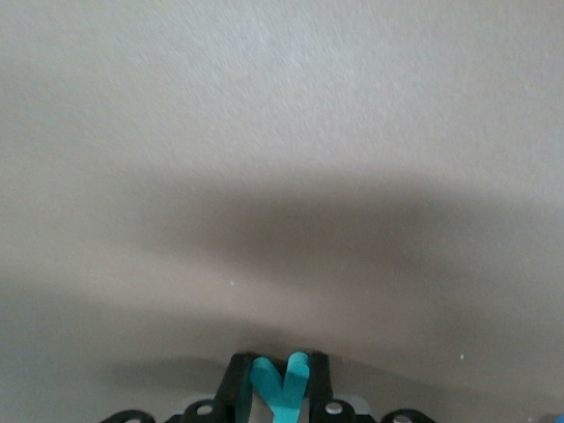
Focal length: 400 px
In camera coordinates, point (x=503, y=248) has a depth of 0.14 meters.
Point (x=29, y=1) has a depth from the camera of 0.14 meters.
Between point (x=448, y=1) and point (x=503, y=248), the distance is 0.09 meters.
Measured from the camera, point (x=448, y=1) is 0.13 meters away.
As far as I can tell, point (x=535, y=29) is 0.13 meters from the camera.
In this image, the depth of point (x=349, y=320) is roughly 0.15 meters.
Seen from the camera, point (x=33, y=184) lies at a depth of 0.15 meters.
Point (x=319, y=189) has a depth from the camera of 0.14 meters.
